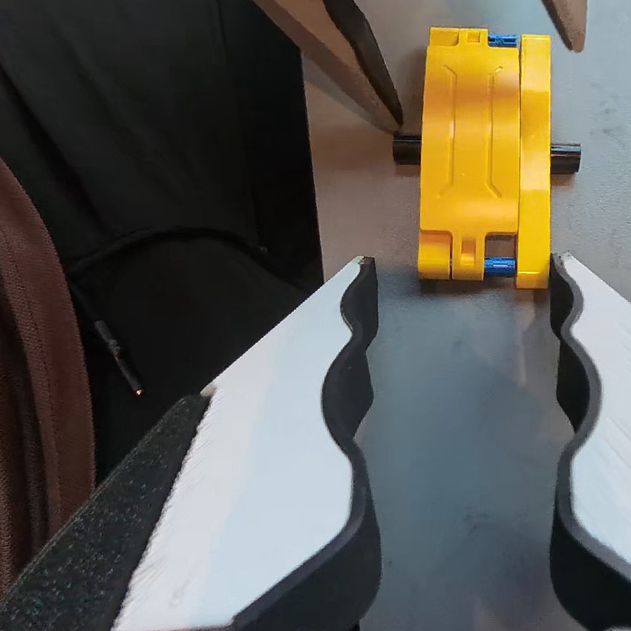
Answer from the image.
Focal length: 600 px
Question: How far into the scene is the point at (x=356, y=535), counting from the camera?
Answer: 2.8 in

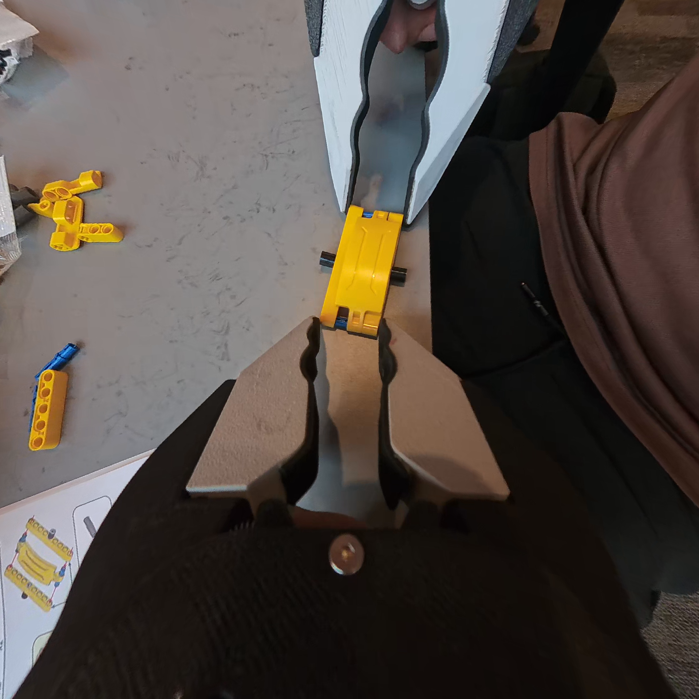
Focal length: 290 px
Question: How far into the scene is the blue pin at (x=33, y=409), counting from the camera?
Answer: 6.0 in

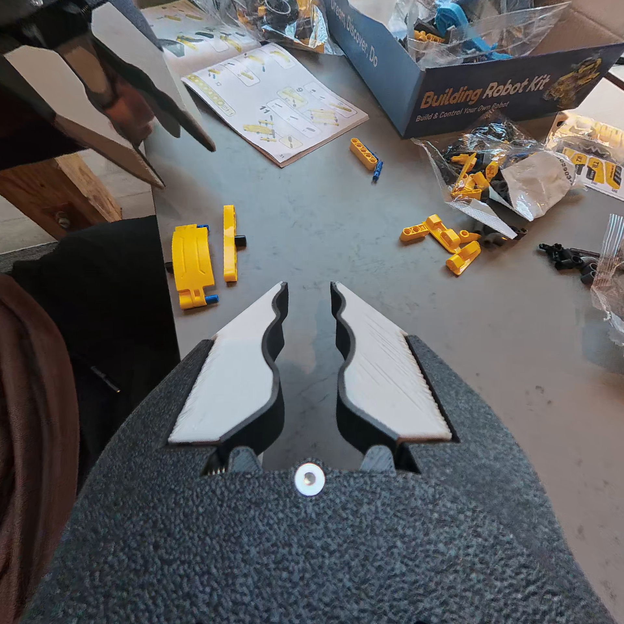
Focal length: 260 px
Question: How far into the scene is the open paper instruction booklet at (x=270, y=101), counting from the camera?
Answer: 11.1 in

